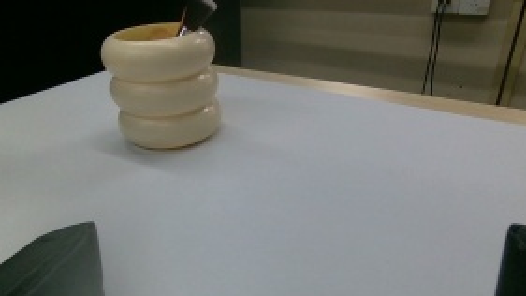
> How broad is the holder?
0.099 m.
